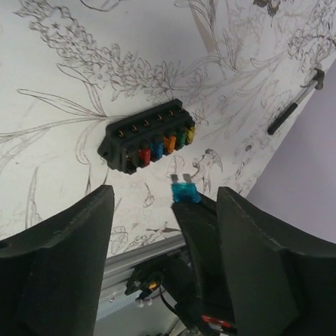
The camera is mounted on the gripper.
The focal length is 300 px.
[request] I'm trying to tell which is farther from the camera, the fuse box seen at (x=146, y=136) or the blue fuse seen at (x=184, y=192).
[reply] The fuse box
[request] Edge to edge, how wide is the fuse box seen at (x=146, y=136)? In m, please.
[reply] 0.052 metres
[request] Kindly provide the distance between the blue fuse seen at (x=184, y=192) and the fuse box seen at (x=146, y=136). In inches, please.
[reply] 4.2 inches
